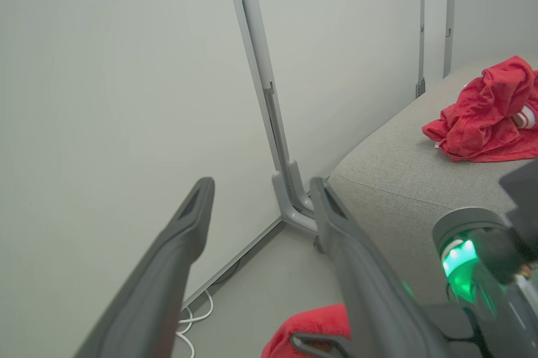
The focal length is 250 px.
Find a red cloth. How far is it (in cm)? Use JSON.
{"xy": [477, 134], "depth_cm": 37.6}
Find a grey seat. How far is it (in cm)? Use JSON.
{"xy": [399, 183], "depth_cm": 43.6}
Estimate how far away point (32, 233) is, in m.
0.41
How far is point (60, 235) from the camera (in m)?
0.44
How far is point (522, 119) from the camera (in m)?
0.38
